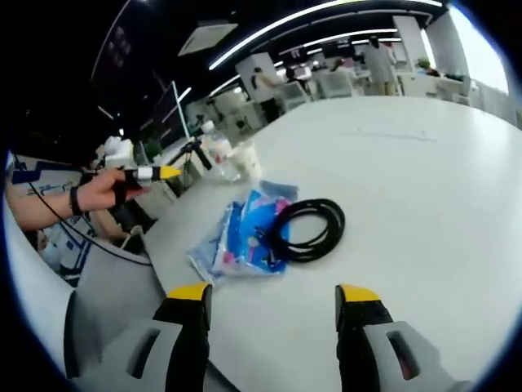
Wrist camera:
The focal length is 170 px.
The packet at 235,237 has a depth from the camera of 243 mm.
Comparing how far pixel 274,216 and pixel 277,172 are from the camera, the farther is pixel 277,172.
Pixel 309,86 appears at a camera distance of 2697 mm.
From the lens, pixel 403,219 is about 181 mm away.
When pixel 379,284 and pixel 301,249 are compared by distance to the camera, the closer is pixel 379,284.
